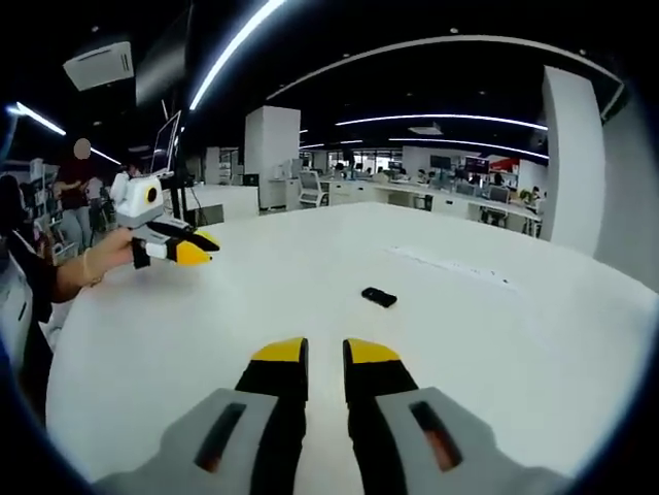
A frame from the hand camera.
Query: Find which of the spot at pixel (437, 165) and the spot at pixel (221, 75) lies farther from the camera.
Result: The spot at pixel (437, 165)
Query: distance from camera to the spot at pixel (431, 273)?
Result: About 32 centimeters
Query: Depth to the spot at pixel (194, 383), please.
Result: About 12 centimeters
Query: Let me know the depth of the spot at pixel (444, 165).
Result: About 478 centimeters
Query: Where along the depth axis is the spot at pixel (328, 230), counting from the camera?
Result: About 55 centimeters
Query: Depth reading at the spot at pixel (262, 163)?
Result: About 464 centimeters
